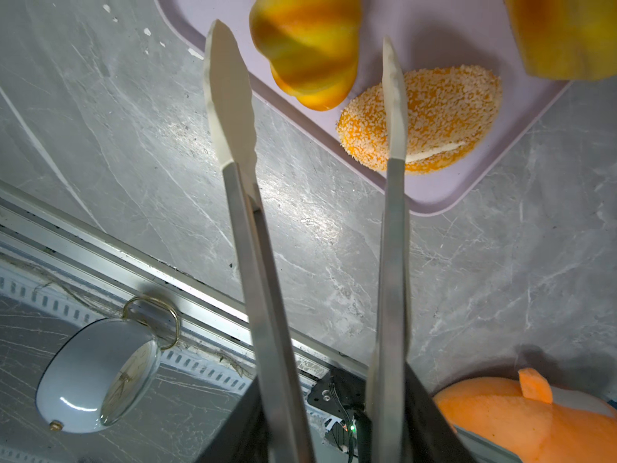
distance from camera to the spot at pixel 347,275 in metres? Leave out the unit. -> 0.276
Would you say the spot at pixel 335,228 lies more than 0.6 m from where the camera is? -> No.
Compute the depth of the spot at pixel 474,411 in camera coordinates. Use metres. Leave out the unit. -> 0.297
